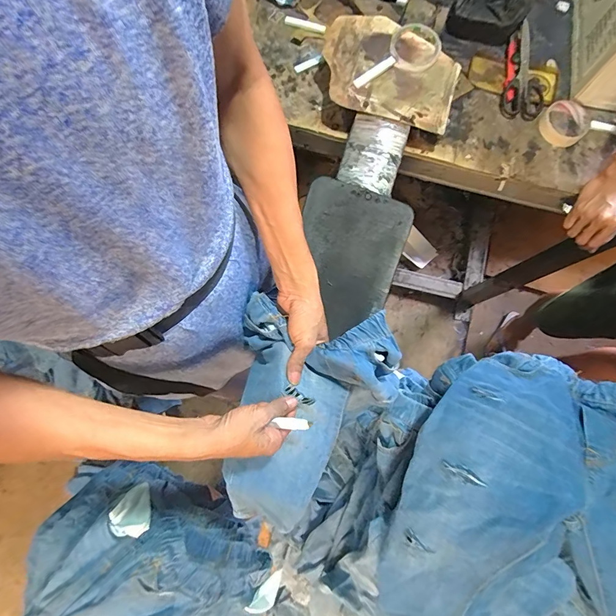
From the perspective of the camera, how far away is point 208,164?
0.28 metres

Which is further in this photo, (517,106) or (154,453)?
(517,106)

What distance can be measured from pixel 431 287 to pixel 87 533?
1.27 m

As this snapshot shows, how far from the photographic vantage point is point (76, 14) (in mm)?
169

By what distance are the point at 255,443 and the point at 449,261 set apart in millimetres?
1240

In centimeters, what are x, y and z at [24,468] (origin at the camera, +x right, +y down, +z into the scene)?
(-111.3, 62.9, 144.7)

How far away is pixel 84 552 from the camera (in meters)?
0.75

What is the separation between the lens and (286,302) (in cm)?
49.5

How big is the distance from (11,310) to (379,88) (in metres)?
0.62

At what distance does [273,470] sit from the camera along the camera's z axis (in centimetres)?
52.7

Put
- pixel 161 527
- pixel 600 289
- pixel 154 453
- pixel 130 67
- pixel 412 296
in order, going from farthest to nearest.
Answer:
pixel 412 296
pixel 600 289
pixel 161 527
pixel 154 453
pixel 130 67

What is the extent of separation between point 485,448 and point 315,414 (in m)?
0.23

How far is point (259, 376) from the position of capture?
1.754ft

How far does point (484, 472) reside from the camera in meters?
0.48

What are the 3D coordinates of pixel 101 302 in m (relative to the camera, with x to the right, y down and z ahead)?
(-0.175, -0.005, 0.314)

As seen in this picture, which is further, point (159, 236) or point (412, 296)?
point (412, 296)

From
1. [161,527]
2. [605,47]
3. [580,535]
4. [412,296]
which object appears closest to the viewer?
[580,535]

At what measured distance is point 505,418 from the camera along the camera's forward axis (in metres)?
0.51

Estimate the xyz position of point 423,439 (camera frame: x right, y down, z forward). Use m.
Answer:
(0.171, 0.195, 0.546)

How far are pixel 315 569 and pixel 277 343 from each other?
0.86 metres

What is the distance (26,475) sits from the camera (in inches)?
56.61

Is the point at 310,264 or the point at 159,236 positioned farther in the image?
the point at 310,264

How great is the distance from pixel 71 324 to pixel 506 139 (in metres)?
0.75
